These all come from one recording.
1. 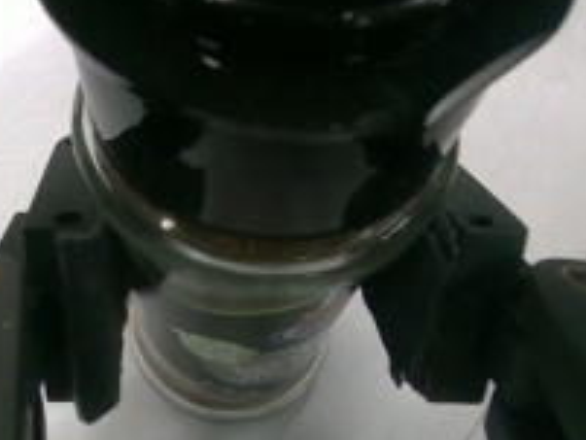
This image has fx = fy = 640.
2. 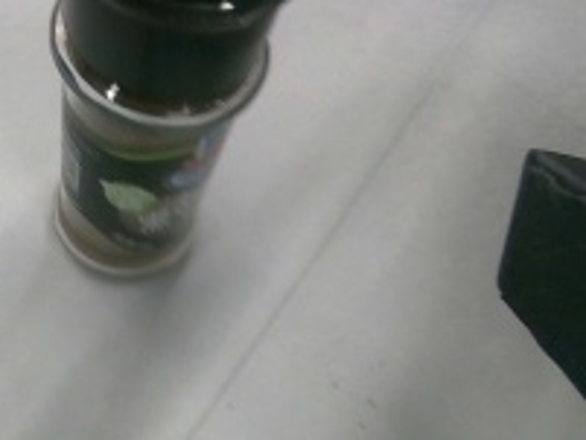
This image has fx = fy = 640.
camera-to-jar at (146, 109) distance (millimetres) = 113
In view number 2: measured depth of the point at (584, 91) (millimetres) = 280
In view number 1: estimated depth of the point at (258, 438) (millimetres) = 128
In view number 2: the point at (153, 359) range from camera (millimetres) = 168
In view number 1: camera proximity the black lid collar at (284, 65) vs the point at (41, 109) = black lid collar at (284, 65)
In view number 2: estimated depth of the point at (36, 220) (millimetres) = 176
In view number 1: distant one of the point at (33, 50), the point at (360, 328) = point at (33, 50)
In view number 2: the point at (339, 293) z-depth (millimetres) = 197
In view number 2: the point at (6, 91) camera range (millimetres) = 193
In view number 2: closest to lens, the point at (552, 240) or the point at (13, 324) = point at (552, 240)
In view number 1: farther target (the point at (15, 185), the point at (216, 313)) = point at (15, 185)
